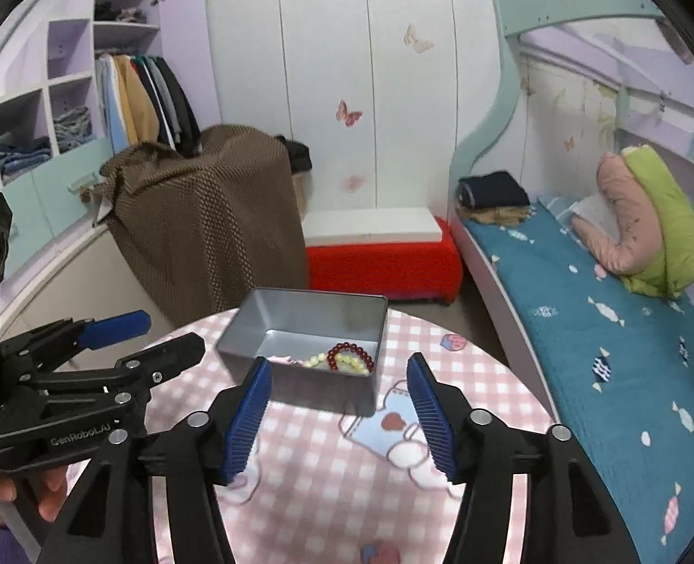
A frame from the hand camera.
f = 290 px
At what distance from the camera does the spot at (209, 236) appear (centimeters)? Roughly is fine.
70cm

What's the 3D distance the spot at (209, 236) to the spot at (391, 296) (centimeters)? Roughly is fine.
90cm

As seen in the photo, which lies farther from the camera: the spot at (407, 158) or the spot at (160, 448)?
the spot at (407, 158)

For this image, determine the depth of the spot at (391, 296). (in centimeters) Roughly is fine.
137cm

please estimate depth for the spot at (197, 132)
(in centimeters) Roughly is fine.
112cm

What's the z-distance of the spot at (152, 201) from the camera (centimeters)? Roughly is fine.
67cm

